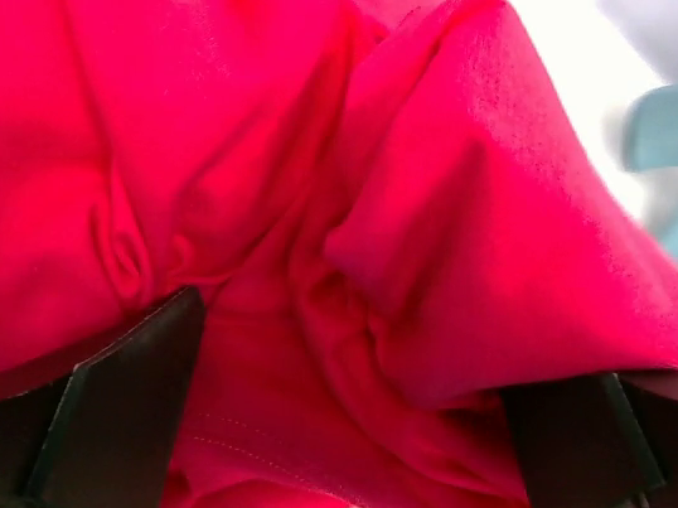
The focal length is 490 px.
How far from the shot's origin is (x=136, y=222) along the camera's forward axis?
4.61 inches

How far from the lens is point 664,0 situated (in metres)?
0.602

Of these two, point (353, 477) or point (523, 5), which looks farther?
point (523, 5)

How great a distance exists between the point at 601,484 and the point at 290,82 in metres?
0.101

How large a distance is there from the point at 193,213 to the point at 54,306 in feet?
0.128

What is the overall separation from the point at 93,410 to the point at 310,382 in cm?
4.9

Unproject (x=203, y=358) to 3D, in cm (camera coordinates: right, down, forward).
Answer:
(-3.5, 2.7, 12.7)

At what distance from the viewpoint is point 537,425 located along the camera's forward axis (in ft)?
0.342

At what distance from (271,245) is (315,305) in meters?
0.019

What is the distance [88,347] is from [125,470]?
1.04 inches

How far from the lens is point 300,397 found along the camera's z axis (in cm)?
12.0

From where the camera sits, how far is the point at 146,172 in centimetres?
11.2

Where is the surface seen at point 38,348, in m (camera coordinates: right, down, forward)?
(-0.070, 0.022, 0.115)

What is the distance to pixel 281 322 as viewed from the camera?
12.5 cm

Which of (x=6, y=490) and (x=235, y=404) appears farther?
(x=235, y=404)

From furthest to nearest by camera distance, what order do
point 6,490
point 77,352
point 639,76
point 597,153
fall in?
point 639,76, point 597,153, point 77,352, point 6,490

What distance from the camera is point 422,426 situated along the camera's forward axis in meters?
0.109

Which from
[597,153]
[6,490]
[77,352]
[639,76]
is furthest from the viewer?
[639,76]

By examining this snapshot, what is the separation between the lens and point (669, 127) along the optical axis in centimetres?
46.9

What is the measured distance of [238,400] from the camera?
0.406 feet

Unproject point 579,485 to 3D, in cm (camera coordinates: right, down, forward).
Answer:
(4.4, 4.2, 8.9)

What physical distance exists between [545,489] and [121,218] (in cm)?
11.1
